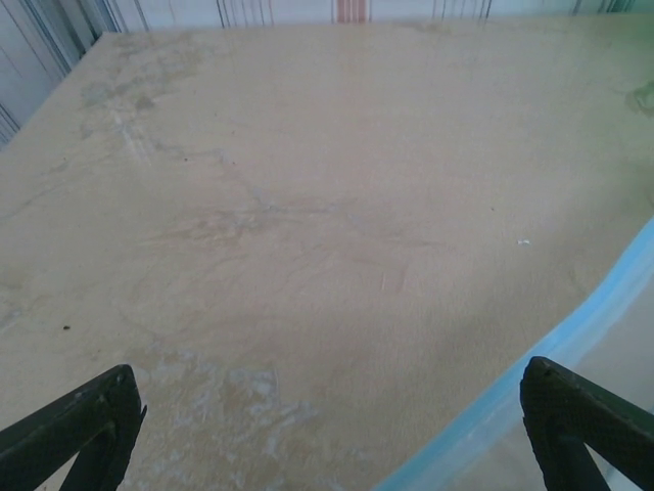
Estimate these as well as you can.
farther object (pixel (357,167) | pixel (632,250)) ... pixel (357,167)
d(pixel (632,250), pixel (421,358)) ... 0.126 metres
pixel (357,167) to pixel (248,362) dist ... 0.137 metres
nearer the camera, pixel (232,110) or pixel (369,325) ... pixel (369,325)
